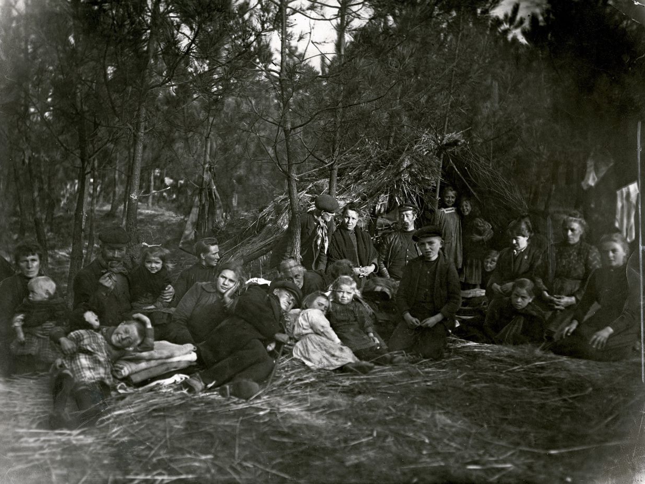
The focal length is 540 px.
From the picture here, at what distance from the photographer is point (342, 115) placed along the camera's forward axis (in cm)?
389

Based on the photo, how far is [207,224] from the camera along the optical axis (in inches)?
156

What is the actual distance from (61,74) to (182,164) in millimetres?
990

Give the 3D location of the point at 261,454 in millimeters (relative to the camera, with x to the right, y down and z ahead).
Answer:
(-381, 1335, 3374)

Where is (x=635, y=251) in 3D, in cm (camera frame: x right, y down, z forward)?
(228, 7, 393)

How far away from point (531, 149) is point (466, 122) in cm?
53

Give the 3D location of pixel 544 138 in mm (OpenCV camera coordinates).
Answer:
(1641, -764, 3987)

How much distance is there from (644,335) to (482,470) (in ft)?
5.42

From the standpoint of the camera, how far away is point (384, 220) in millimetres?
4028

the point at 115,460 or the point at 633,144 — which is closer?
the point at 115,460

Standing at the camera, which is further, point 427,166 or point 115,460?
point 427,166

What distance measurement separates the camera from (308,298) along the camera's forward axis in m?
3.83

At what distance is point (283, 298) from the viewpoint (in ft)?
12.5

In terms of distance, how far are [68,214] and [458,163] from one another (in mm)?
2808

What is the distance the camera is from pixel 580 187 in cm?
400

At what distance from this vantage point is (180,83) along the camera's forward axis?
12.4ft

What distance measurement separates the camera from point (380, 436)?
3468mm

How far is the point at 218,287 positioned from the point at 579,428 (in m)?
2.65

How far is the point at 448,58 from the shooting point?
3.88m

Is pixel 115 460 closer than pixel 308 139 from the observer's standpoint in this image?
Yes

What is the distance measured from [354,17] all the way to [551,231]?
2.11 metres
